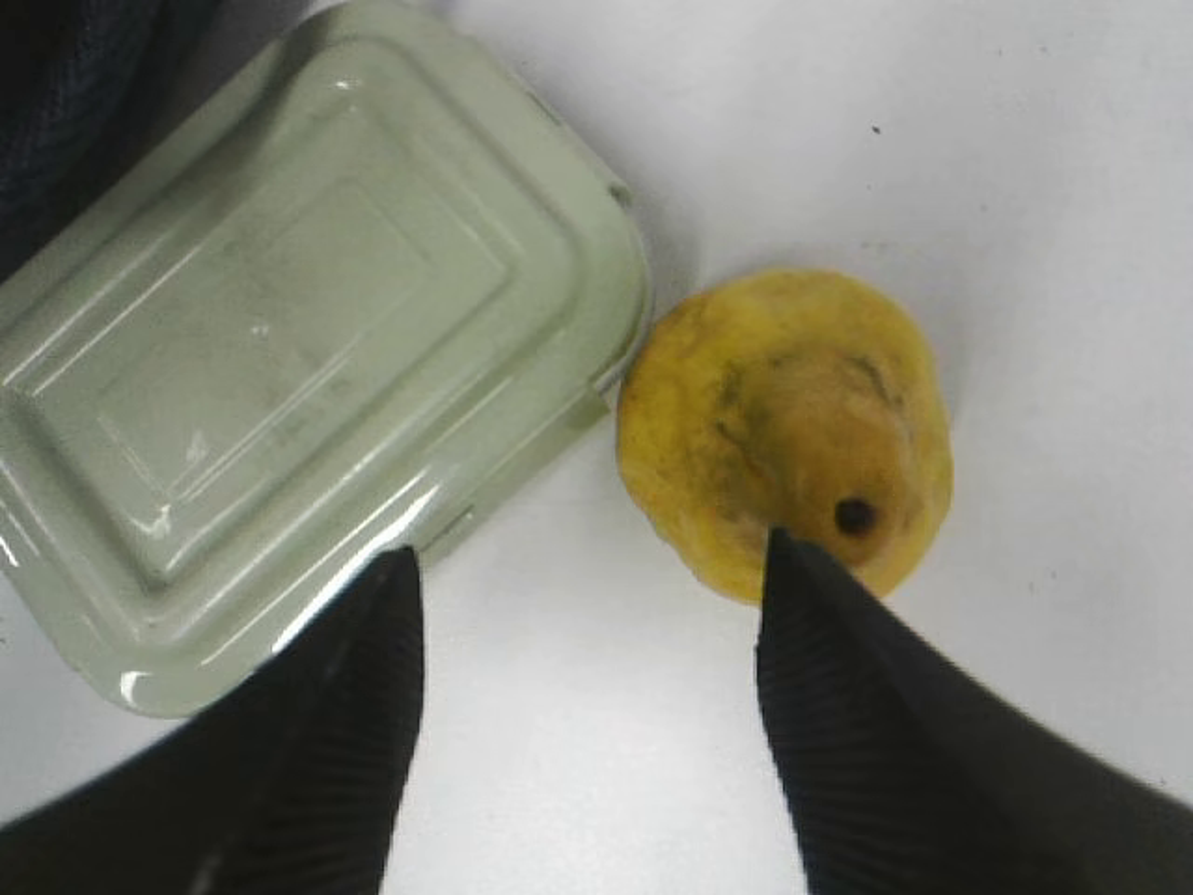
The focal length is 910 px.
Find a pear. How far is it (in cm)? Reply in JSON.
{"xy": [783, 420], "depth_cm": 15.4}
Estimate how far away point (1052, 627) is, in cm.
21.4
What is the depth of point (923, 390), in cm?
18.4
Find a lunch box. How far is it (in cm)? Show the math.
Position in the image: (301, 357)
Opposite edges: (21, 594), (560, 121)
Span in the image = √((560 − 21)² + (594 − 121)²) = 717 px
Actual span ≈ 14.4 cm
Distance = focal length × actual span ÷ span in the image = 910 × 14.4 ÷ 717 = 18.3 cm
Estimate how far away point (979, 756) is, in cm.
7.3
